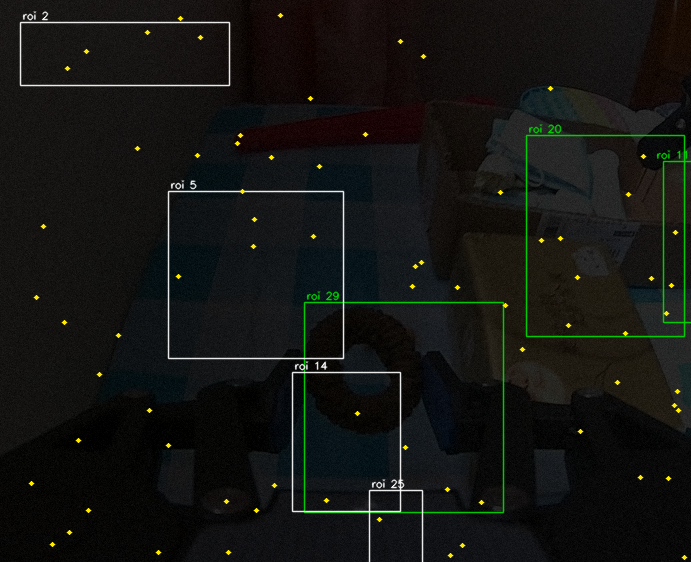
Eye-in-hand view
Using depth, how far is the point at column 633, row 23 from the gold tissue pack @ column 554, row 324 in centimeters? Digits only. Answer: 125.9
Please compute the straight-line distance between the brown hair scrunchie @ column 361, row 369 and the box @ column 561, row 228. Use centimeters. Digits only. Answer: 15.2
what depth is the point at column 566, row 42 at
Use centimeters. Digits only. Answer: 104.9
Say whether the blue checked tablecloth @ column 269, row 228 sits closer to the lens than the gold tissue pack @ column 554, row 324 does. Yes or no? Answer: no
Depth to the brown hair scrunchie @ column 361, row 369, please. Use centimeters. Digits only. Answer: 26.9
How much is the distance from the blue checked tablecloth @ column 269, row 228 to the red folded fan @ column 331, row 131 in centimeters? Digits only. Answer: 14.1
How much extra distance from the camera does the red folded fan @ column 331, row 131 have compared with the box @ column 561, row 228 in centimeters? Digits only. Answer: 16.4
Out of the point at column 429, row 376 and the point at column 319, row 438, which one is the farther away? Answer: point at column 319, row 438
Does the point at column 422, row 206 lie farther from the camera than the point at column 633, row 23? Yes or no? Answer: no
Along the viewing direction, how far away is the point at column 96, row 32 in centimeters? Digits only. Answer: 21.2
